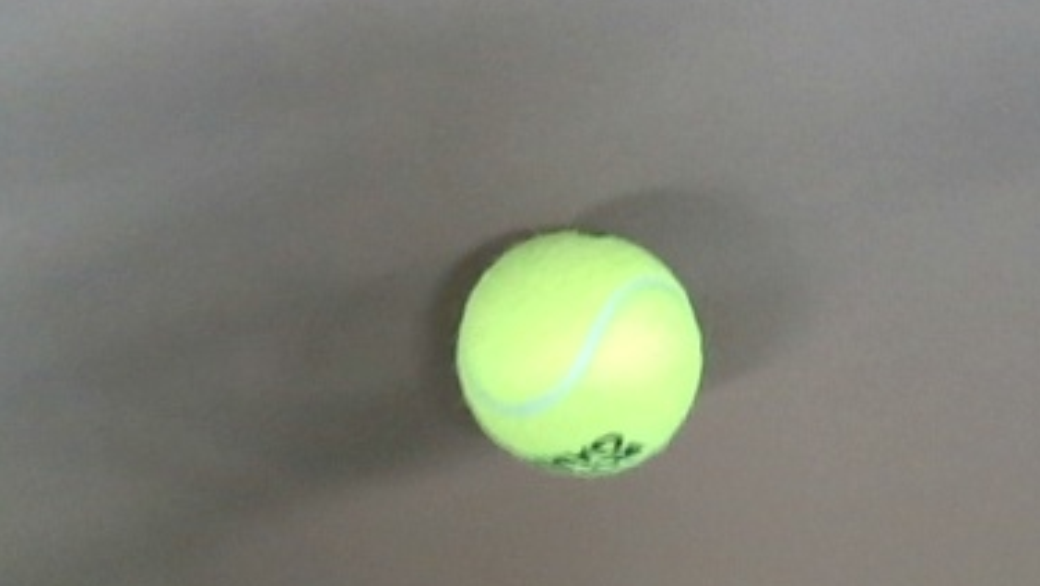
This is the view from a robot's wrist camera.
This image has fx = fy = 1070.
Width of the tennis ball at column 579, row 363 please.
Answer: 6.8 centimetres
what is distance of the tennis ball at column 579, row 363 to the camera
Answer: 28.0 centimetres
